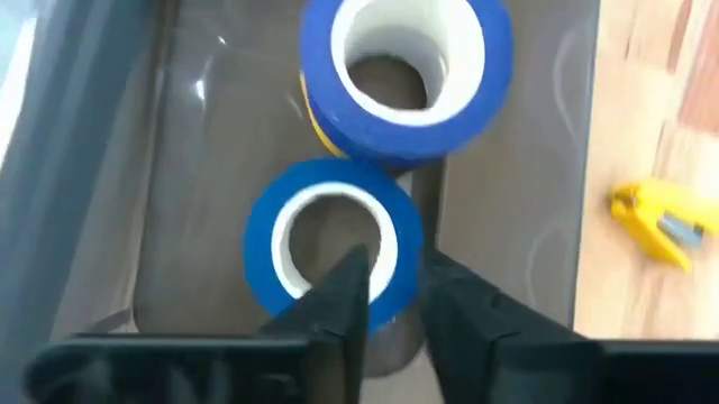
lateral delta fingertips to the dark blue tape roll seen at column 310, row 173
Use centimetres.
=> 2.7 to the left
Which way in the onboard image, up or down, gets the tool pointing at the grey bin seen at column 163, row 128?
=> up
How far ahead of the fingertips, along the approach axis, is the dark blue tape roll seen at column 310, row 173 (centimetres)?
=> 2.0
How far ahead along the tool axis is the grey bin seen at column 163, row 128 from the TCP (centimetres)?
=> 5.1
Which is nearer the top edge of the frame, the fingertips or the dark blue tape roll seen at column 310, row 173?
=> the dark blue tape roll seen at column 310, row 173
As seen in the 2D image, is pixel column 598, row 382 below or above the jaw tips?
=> below
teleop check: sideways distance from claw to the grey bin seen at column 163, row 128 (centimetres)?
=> 9.1 to the left
